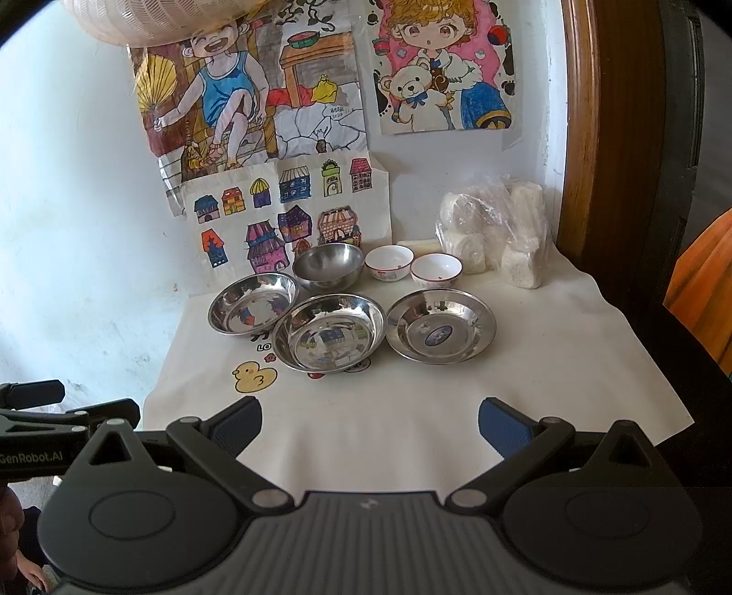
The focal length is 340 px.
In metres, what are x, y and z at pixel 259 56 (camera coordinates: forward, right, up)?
(0.405, -0.177, 0.420)

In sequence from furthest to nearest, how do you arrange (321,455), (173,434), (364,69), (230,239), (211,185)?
(230,239) → (211,185) → (364,69) → (321,455) → (173,434)

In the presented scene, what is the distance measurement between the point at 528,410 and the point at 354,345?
252mm

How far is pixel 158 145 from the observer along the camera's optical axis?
1.487ft

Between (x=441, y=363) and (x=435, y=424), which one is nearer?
(x=435, y=424)

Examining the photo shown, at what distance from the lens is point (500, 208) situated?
507mm

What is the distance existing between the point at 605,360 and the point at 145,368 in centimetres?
100.8

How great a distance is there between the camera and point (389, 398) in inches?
16.33

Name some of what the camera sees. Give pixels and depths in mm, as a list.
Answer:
- round deep steel bowl [327,266]: 611 mm

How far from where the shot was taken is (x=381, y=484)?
1.081ft

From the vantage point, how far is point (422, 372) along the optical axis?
17.27 inches

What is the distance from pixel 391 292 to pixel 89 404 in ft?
3.422

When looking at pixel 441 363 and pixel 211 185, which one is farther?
pixel 211 185

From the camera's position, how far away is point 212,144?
0.484 metres

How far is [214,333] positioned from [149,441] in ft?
1.730

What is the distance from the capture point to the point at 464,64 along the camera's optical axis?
45.6 cm

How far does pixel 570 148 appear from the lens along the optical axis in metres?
0.497

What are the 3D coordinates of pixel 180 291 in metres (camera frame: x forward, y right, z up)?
(0.649, -0.405, 0.055)
